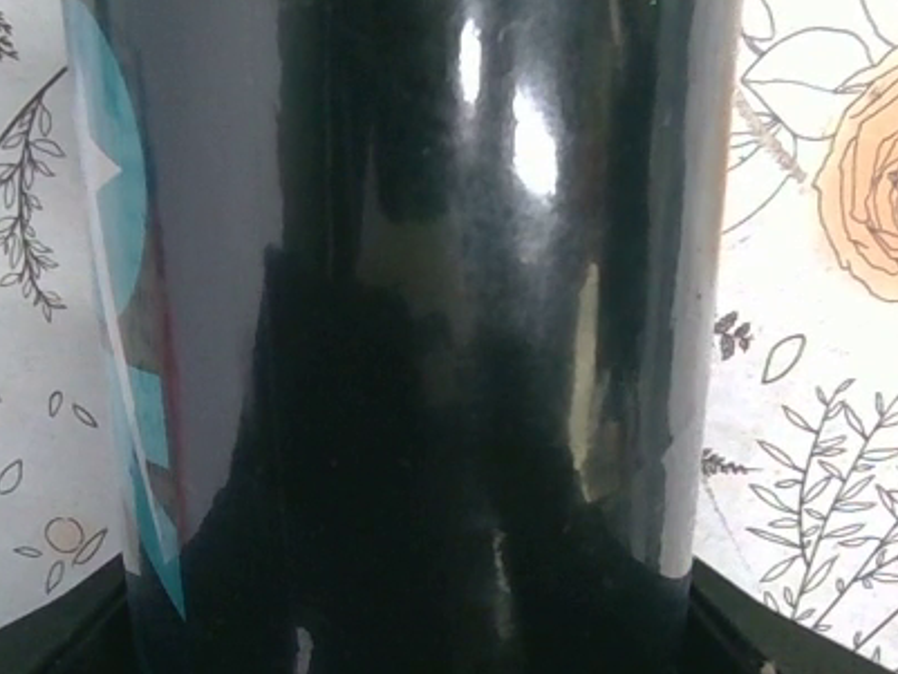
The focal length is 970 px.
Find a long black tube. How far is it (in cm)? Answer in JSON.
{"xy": [404, 57], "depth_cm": 6.6}
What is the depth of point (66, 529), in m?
0.176
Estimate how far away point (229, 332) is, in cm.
7.5
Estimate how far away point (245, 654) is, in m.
0.085
